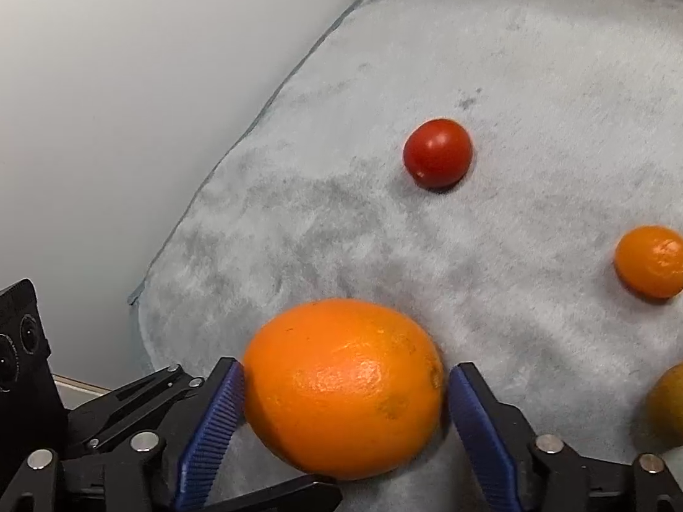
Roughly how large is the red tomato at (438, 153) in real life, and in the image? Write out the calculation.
True span ≈ 3.0 cm
Edges: (419, 126), (459, 182)
Apparent span = sqrt((459 - 419)^2 + (182 - 126)^2) = 69 px
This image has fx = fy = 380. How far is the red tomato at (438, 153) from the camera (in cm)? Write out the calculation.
Distance = focal length * true span / apparent span = 380 * 3.0 / 69 = 16.5 cm
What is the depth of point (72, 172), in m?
0.255
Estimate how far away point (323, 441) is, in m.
0.102
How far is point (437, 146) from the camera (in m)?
0.155
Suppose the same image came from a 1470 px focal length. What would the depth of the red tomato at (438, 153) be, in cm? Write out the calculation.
Distance = focal length * true span / apparent span = 1470 * 3.0 / 69 = 63.9 cm
